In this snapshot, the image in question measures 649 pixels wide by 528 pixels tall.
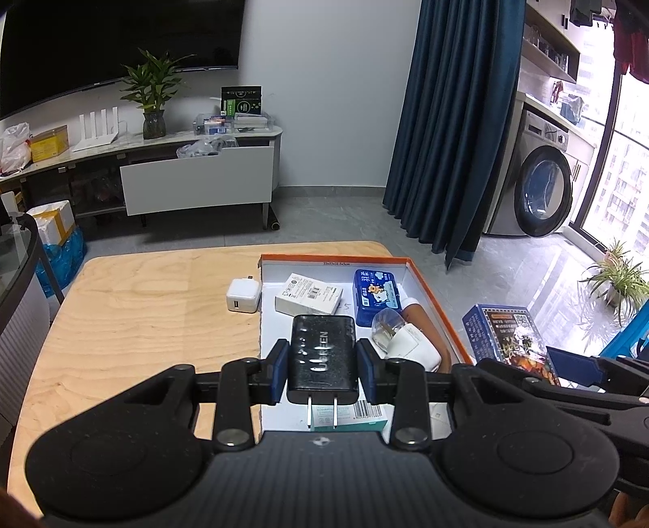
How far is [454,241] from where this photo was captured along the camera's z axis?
3.966 feet

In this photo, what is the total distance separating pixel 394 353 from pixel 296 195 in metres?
1.55

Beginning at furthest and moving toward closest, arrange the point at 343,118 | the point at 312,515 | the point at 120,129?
1. the point at 343,118
2. the point at 120,129
3. the point at 312,515

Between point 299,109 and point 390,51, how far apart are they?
62.1 cm

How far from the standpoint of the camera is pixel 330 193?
178.2cm

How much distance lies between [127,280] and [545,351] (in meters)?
0.54

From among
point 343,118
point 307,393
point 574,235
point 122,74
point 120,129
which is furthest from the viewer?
point 574,235

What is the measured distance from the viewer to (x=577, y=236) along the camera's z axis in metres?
1.93

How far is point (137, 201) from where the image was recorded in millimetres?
991

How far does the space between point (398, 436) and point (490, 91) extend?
1301 millimetres

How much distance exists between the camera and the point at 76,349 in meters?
0.29

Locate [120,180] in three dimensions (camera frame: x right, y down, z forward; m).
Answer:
(-0.882, -0.424, 1.048)

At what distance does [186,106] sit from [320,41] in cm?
75.0

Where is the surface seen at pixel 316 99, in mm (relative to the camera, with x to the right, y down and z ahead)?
(-38, -945, 1396)

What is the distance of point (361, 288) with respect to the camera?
41.0 cm

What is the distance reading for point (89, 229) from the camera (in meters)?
1.23

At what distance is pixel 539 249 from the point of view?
1.69 meters

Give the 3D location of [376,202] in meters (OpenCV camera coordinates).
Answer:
(0.332, -0.475, 1.827)

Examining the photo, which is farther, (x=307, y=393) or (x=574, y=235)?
(x=574, y=235)

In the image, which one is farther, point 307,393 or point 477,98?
point 477,98

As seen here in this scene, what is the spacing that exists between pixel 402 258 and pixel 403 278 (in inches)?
1.33

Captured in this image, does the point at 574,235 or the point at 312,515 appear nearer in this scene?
the point at 312,515

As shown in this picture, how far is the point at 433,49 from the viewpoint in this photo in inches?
42.72
